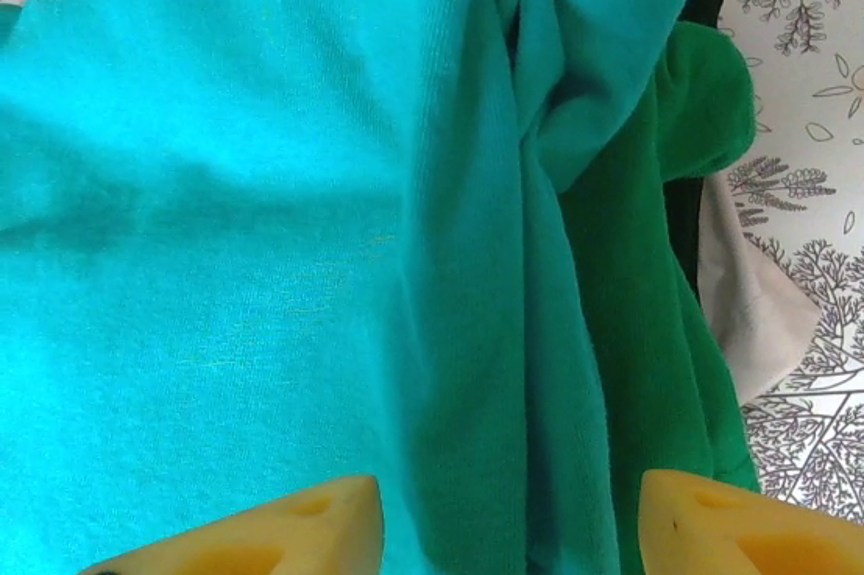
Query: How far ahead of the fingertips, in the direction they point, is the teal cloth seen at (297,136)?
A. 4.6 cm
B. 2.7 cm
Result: A
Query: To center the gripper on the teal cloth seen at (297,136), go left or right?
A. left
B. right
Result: A
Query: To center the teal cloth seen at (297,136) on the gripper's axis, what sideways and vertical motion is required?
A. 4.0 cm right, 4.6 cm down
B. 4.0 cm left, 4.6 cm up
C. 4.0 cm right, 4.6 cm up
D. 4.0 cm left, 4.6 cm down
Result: B
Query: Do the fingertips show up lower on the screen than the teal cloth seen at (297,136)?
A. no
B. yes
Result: B
